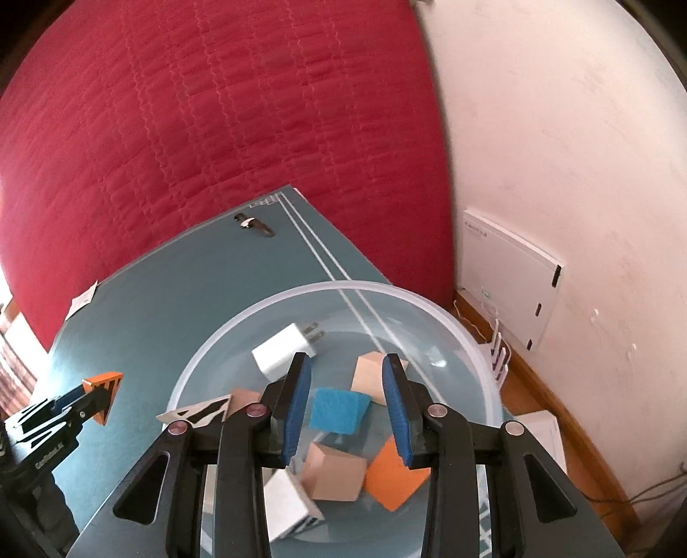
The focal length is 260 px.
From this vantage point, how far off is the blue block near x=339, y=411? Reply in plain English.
Judging by eye, the blue block near x=339, y=411 is 15.0 cm from the camera.
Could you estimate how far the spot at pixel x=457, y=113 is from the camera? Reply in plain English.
The distance between the lens and the spot at pixel x=457, y=113 is 60.8 cm.
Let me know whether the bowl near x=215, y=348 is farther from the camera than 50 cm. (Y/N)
N.
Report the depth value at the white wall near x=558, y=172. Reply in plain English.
Along the camera's viewing axis, the white wall near x=558, y=172 is 40.0 cm out.
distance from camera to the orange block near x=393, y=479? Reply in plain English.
The scene depth at the orange block near x=393, y=479 is 11.4 cm.
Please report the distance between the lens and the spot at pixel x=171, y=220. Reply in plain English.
Relative to the camera, the spot at pixel x=171, y=220 sits at a depth of 57.4 cm.
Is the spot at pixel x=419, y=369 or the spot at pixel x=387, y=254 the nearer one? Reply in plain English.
The nearer to the camera, of the spot at pixel x=419, y=369 and the spot at pixel x=387, y=254, is the spot at pixel x=419, y=369.
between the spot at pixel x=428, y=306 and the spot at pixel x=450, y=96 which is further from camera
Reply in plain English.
Looking at the spot at pixel x=428, y=306 and the spot at pixel x=450, y=96, the one further back is the spot at pixel x=450, y=96.
